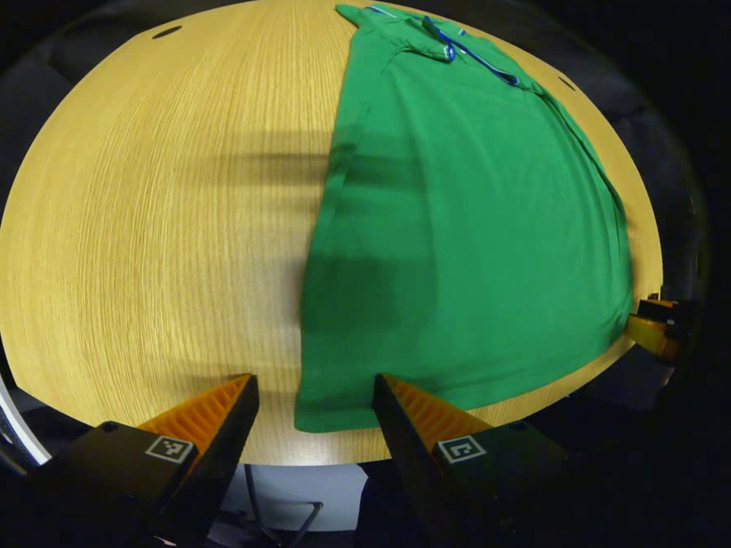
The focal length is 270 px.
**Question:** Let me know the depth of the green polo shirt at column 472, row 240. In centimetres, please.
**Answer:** 16.7 cm

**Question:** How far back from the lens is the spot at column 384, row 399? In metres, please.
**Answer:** 0.126 m

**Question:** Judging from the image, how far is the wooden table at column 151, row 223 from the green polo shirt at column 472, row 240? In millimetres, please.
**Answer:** 210 mm

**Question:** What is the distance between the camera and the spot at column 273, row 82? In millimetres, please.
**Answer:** 154 mm

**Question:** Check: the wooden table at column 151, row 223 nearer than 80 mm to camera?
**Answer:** No

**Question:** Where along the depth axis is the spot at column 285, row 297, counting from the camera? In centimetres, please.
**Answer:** 14.0 cm

